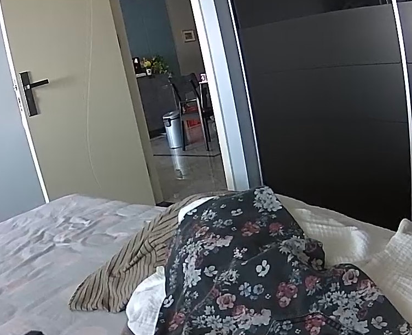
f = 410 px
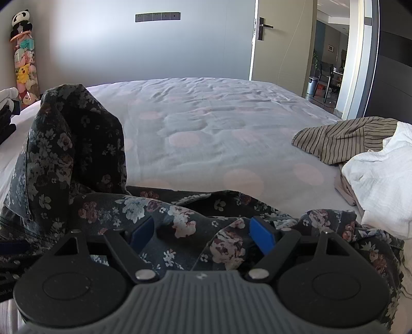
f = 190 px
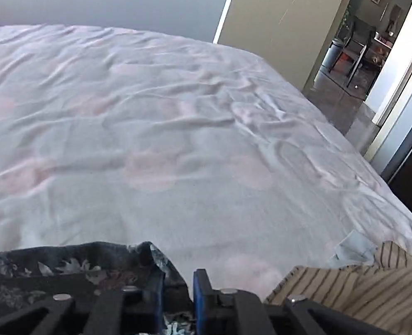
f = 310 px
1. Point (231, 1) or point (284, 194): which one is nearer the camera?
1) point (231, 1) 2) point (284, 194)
2
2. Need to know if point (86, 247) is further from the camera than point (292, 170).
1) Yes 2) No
2
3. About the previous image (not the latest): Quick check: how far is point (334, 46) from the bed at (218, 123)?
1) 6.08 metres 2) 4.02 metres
1
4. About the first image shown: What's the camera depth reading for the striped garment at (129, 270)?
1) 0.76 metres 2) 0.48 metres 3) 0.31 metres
1
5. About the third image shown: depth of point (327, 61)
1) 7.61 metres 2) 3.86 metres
2
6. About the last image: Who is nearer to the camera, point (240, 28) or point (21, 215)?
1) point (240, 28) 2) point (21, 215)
2
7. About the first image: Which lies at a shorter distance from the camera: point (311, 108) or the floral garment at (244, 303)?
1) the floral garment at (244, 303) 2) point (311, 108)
1
